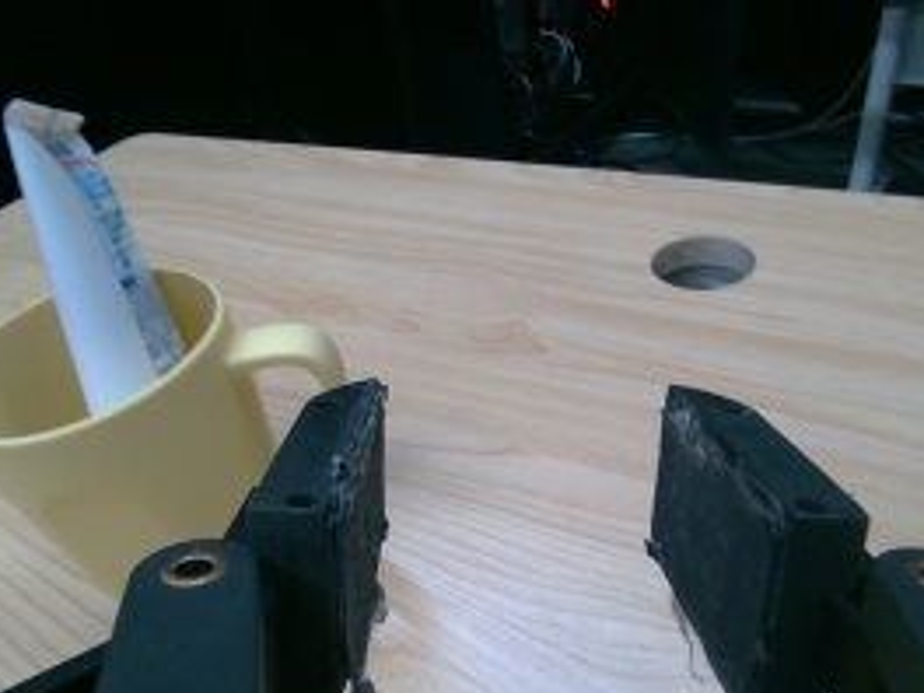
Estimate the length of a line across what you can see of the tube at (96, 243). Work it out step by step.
Physical size ≈ 2.5 cm
Edge pixels: (46, 261), (129, 233)
Size in pixels = √((129 - 46)² + (261 - 233)²) = 88 px
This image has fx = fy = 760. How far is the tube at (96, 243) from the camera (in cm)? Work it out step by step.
Distance = focal length · physical size / size in pixels = 760 · 2.5 / 88 = 21.6 cm
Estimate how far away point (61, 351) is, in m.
0.264
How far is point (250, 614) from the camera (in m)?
0.064
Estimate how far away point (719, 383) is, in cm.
31.2
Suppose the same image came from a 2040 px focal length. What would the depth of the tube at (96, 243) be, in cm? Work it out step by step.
Distance = focal length · physical size / size in pixels = 2040 · 2.5 / 88 = 58.0 cm
